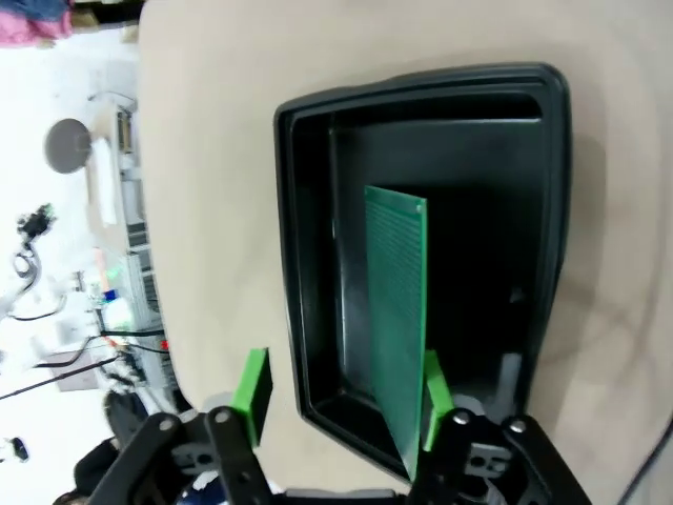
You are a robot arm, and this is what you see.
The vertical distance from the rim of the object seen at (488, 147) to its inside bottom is 2.9 cm.
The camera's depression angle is 43°.
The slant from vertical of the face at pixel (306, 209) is 5°.
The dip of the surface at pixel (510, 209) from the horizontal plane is 1°.
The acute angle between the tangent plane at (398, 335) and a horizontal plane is 36°.
